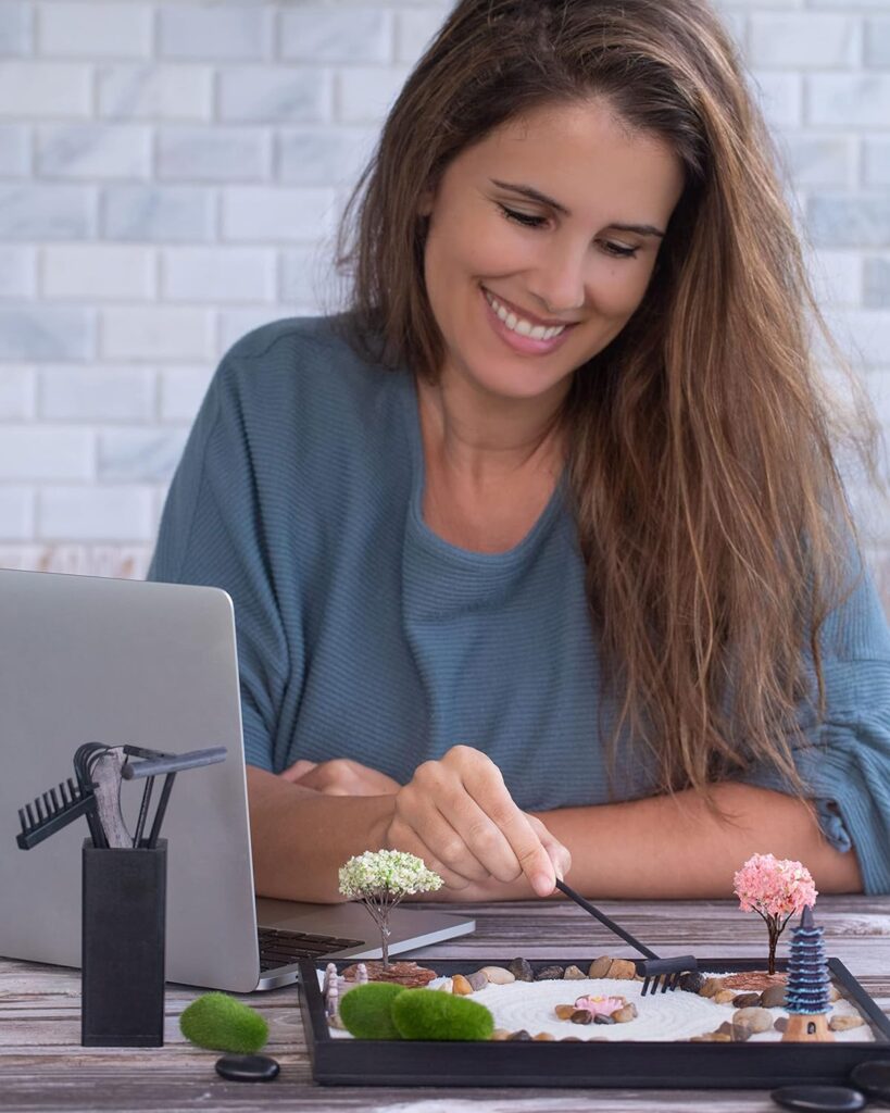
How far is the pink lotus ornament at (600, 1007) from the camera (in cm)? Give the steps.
Endpoints: (574, 1005), (626, 1006)
Physical size ≈ 2.5 cm
Size in the image = sqrt((626 - 574)^2 + (1006 - 1005)^2) = 52 px
Focal length ≈ 2890 px
Distance from the camera = focal length * physical size / size in the image = 2890 * 2.5 / 52 = 138.9 cm
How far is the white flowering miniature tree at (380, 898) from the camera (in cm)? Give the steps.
Endpoints: (443, 879), (383, 964)
Physical size ≈ 5.1 cm
Size in the image = sqrt((443 - 383)^2 + (964 - 879)^2) = 104 px
Distance from the camera = focal length * physical size / size in the image = 2890 * 5.1 / 104 = 141.7 cm
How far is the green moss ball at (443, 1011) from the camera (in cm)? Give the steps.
Endpoints: (391, 1014), (493, 1016)
Physical size ≈ 4.6 cm
Size in the image = sqrt((493 - 391)^2 + (1016 - 1014)^2) = 102 px
Distance from the camera = focal length * physical size / size in the image = 2890 * 4.6 / 102 = 130.3 cm
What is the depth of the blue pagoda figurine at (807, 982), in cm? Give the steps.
Endpoints: (804, 908), (808, 1041)
Physical size ≈ 6.4 cm
Size in the image = sqrt((808 - 804)^2 + (1041 - 908)^2) = 133 px
Distance from the camera = focal length * physical size / size in the image = 2890 * 6.4 / 133 = 139.1 cm
